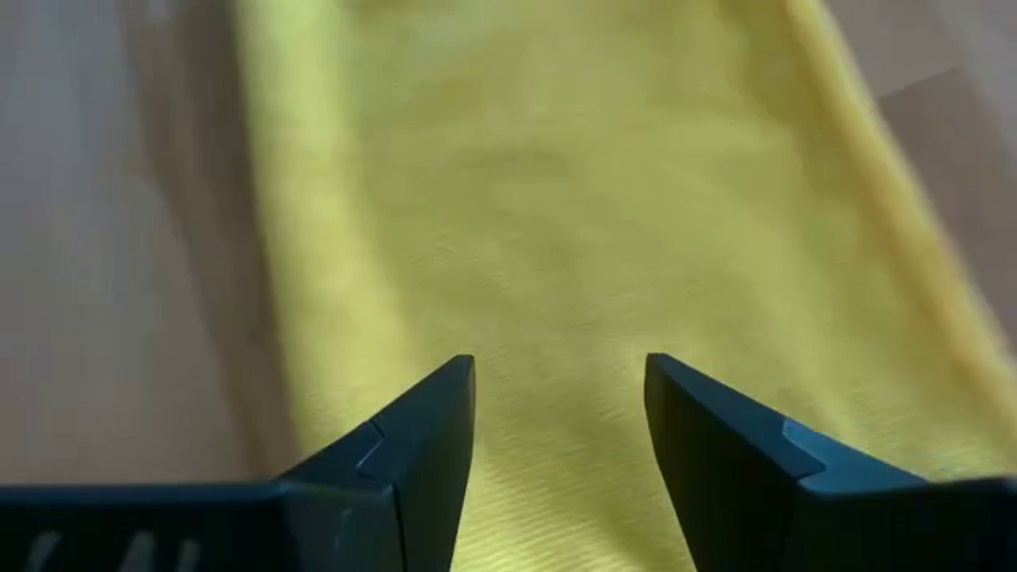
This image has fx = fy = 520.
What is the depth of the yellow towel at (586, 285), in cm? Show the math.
Actual span: about 21.6 cm
Endpoints: (277, 285), (966, 285)
Apparent span = 966 - 277 = 689 px
Distance = focal length * actual span / apparent span = 520 * 21.6 / 689 = 16.3 cm
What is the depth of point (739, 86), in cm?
17.7
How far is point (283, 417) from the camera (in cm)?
15.4
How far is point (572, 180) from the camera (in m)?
0.171
